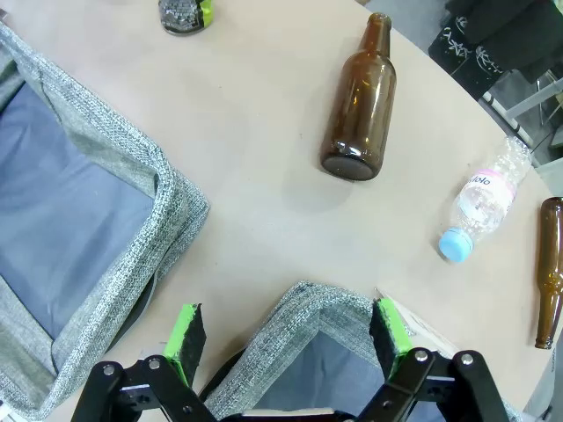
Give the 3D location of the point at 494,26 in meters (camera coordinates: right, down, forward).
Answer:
(0.683, -0.610, 0.710)

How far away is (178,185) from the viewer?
0.158 m

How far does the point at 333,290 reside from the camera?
0.603 ft

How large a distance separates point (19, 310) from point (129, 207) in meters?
0.153

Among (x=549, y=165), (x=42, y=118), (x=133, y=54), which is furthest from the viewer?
(x=549, y=165)

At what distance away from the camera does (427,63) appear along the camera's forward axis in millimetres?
328

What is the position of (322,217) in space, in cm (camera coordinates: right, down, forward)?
(3.6, 0.0, 27.6)

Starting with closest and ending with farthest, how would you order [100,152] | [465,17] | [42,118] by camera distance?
[100,152], [42,118], [465,17]

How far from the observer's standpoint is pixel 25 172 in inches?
9.13

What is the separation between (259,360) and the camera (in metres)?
0.171

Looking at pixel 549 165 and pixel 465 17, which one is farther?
pixel 549 165

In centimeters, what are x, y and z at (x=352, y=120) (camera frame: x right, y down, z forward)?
(5.8, -7.9, 24.7)

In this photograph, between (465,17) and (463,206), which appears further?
(465,17)

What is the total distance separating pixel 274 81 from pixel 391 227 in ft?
0.595

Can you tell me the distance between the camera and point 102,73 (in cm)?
26.5

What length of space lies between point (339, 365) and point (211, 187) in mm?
191

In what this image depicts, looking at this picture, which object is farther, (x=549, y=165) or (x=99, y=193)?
(x=549, y=165)

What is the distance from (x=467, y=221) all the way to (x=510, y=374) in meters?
0.223

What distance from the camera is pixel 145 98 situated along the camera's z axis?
26.8cm

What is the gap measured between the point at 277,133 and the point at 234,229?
0.096m

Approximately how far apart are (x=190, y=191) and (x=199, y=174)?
18mm

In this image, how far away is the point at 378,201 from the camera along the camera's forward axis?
0.943ft

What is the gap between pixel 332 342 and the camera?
0.255 meters
